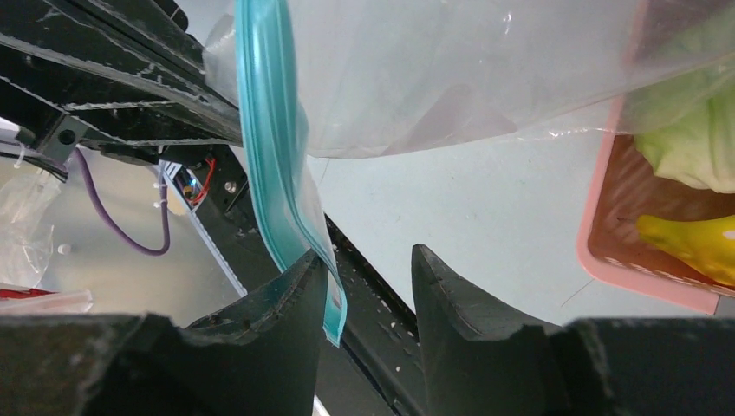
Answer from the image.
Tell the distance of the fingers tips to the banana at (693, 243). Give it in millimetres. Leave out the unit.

199

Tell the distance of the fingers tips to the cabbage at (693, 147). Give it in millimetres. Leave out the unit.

186

